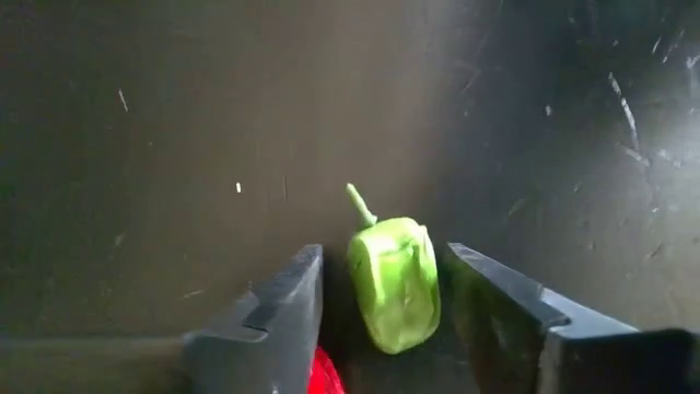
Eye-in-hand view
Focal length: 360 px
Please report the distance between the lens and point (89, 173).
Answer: approx. 13.0 cm
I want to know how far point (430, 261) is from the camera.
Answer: approx. 10.0 cm
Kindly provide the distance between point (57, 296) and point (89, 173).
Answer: approx. 4.4 cm
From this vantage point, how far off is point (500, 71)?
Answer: approx. 12.9 cm
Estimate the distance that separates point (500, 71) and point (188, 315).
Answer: approx. 13.9 cm
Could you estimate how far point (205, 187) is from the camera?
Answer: approx. 12.7 cm
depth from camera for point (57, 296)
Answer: approx. 12.3 cm
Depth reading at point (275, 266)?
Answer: approx. 12.1 cm
